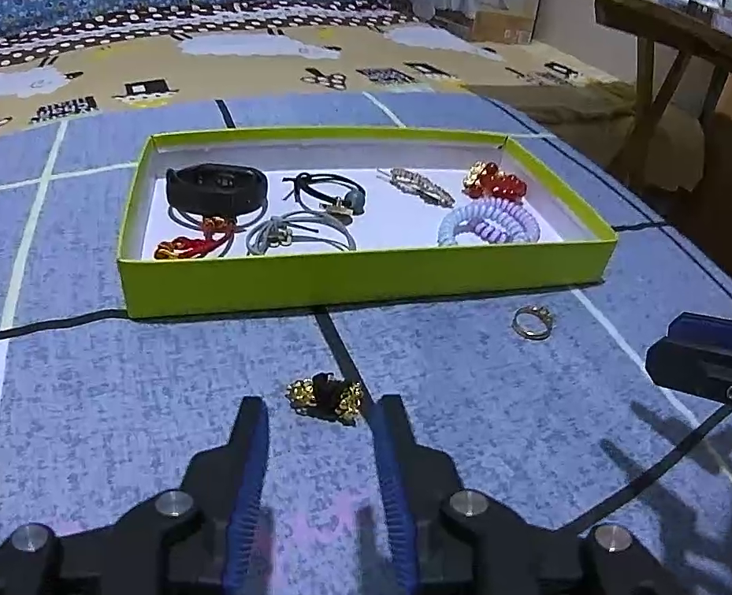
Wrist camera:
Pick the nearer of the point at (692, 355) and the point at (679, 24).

point at (692, 355)

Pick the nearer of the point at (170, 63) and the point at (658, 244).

point at (658, 244)

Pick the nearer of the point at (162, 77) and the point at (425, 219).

point at (425, 219)

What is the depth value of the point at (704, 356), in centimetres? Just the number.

14.2

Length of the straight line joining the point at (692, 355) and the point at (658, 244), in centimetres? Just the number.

23.6

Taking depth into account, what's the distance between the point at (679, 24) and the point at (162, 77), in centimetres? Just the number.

77.0

